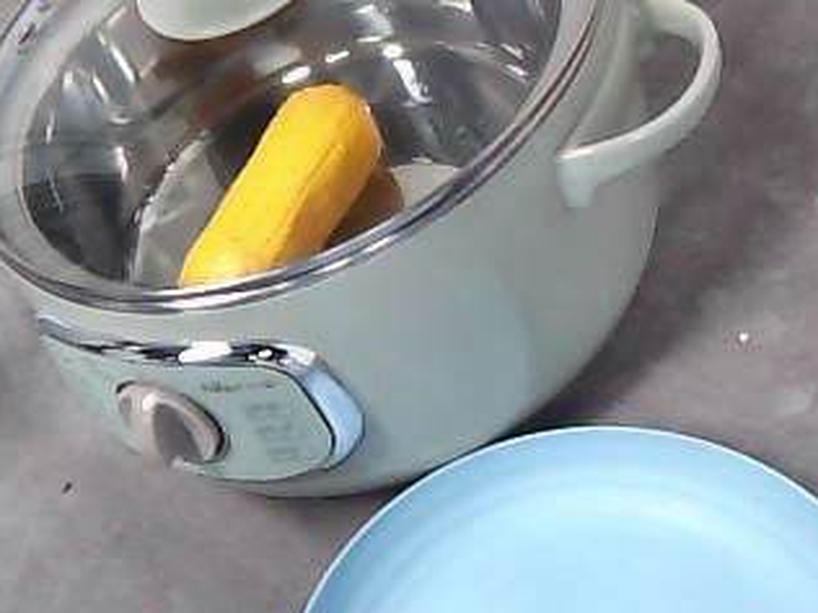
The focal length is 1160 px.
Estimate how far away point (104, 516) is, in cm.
50.3
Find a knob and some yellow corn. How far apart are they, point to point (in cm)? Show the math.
Knob: at (166, 425), depth ≈ 39.4 cm
Yellow corn: at (317, 153), depth ≈ 44.8 cm
Difference across the image ≈ 11.8 cm
Depth difference = 44.8 − 39.4 = 5.4 cm
Total distance = √(difference across the image² + depth difference²) = √(11.8² + 5.4²) = 13.0 cm
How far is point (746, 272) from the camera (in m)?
0.459
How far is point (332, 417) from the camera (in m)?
0.383
